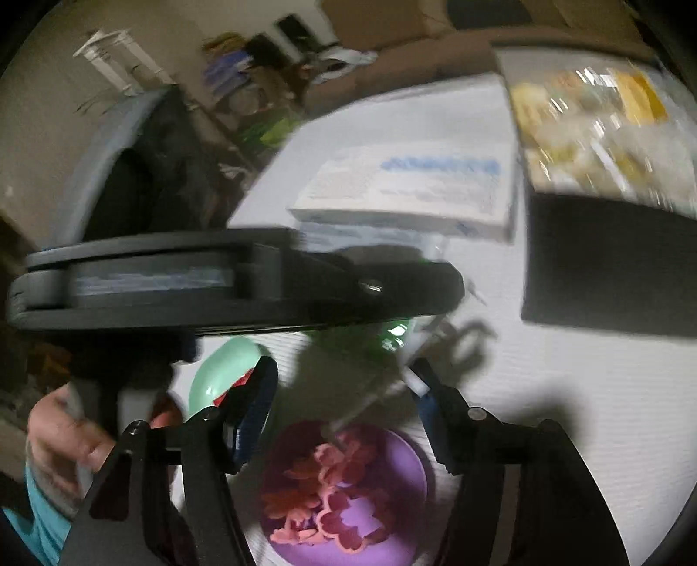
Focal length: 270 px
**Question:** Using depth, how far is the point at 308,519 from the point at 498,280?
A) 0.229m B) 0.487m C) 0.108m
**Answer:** A

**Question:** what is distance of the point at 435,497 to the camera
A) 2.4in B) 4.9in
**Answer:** B

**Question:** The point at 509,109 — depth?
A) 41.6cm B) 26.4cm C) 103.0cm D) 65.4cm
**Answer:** B

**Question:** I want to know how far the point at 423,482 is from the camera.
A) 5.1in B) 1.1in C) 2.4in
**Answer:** A

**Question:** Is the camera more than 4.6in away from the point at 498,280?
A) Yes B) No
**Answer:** A

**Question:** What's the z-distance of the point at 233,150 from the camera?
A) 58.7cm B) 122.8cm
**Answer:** B

